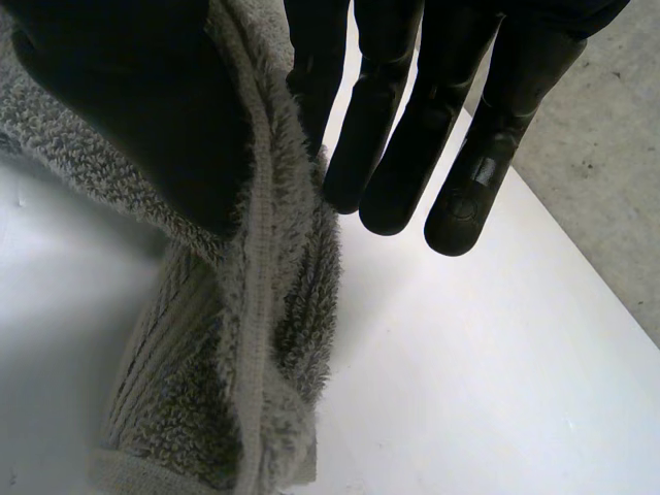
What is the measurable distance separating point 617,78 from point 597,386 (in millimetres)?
385

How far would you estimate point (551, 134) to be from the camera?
577 millimetres

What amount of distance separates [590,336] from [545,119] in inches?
12.05

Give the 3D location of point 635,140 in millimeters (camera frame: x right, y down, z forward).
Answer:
(397, -133, 516)

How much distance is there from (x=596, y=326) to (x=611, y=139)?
0.247m

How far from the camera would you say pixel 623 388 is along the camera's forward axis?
46.0 centimetres

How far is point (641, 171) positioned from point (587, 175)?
6.0 cm

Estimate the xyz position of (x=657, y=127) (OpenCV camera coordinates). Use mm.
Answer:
(412, -145, 501)

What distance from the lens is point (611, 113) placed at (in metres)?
0.528

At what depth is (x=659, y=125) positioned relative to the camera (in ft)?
1.639

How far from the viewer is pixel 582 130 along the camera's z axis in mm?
552

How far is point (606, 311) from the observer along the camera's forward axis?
52.2 centimetres

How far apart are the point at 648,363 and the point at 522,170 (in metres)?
0.301

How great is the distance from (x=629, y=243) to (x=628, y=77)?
0.702 ft

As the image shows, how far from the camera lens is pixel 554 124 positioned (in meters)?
0.572

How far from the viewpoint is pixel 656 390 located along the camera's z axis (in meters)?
0.488

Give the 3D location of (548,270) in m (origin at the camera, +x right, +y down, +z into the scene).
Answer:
(0.271, 0.033, 0.495)

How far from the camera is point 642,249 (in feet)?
1.739
